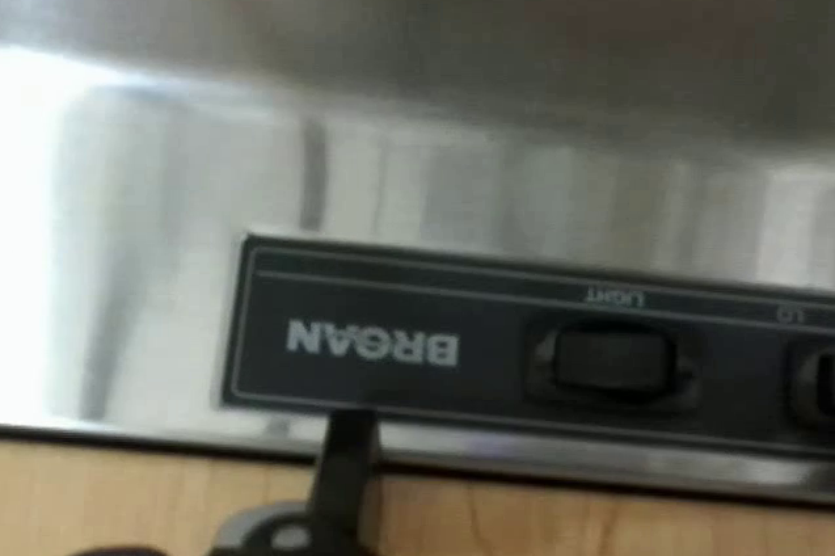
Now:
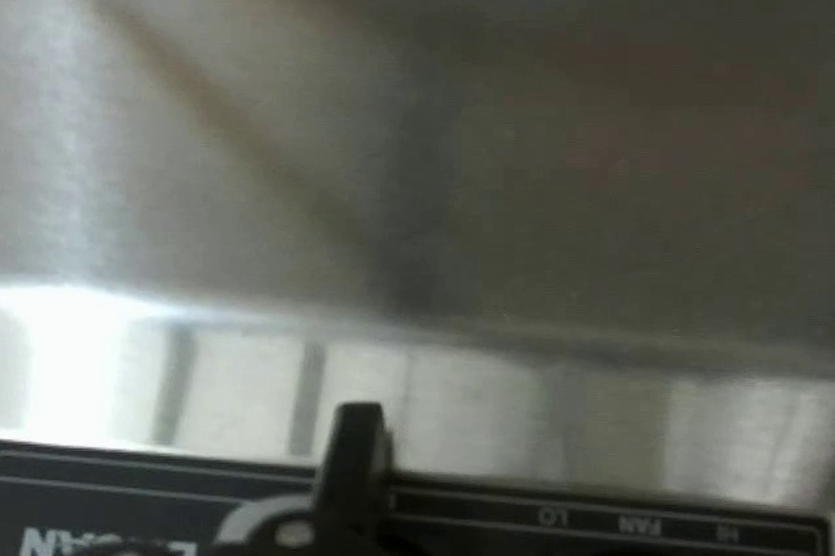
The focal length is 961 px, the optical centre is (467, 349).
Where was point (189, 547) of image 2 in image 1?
[450, 340]
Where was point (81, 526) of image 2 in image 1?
[341, 318]
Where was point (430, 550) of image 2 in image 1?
[678, 344]
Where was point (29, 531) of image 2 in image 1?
[293, 323]
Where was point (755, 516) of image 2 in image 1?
out of view
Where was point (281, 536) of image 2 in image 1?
on the gripper
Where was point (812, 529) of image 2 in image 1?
out of view
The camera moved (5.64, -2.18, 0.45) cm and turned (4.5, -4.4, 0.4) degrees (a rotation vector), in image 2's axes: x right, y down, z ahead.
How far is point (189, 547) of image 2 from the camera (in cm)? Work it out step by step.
In image 1: (450, 340)
Lens distortion: small
With the camera's turn undone = (450, 340) rotated by (-4.5, 4.4, -0.4) degrees = (524, 416)
Shift in x = 524 - 189 = 335 px
Pixels from centre = 524 - 467 = 57 px
Depth = (focal length · move right - pixels from centre · move ahead) / shift = (961 · 5.64 - 57 · 0.45) / 335 = (5420.04 - 25.65) / 335 = 5394.39 / 335 = 16.1 cm
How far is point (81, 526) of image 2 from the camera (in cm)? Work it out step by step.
In image 1: (341, 318)
Lens distortion: small
With the camera's turn undone = (341, 318) rotated by (-4.5, 4.4, -0.4) degrees = (416, 394)
Shift in x = 416 - 81 = 335 px
Pixels from centre = 416 - 467 = -51 px
Depth = (focal length · move right - pixels from centre · move ahead) / shift = (961 · 5.64 - (-51) · 0.45) / 335 = (5420.04 - (-22.95)) / 335 = 5442.99 / 335 = 16.2 cm
